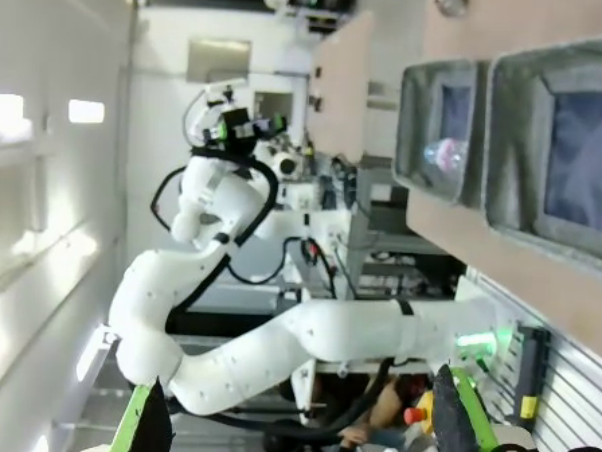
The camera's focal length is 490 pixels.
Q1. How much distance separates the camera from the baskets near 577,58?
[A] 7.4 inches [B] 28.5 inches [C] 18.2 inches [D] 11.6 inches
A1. C

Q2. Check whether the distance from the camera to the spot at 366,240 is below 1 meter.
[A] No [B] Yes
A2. A

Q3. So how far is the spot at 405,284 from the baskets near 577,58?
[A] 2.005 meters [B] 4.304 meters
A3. A

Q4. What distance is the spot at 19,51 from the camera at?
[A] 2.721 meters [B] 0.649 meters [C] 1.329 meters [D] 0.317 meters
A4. A

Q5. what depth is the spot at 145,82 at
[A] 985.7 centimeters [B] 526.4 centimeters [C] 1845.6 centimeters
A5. B

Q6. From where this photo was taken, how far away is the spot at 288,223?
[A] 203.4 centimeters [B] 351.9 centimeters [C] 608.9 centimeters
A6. A

